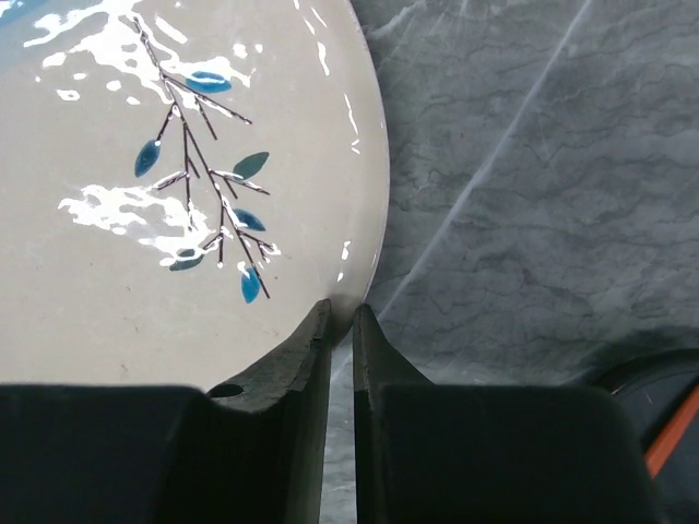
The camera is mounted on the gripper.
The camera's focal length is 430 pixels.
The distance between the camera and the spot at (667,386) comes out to 168 mm.
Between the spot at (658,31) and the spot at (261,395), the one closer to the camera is the spot at (261,395).
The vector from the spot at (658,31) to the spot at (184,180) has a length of 153 mm.
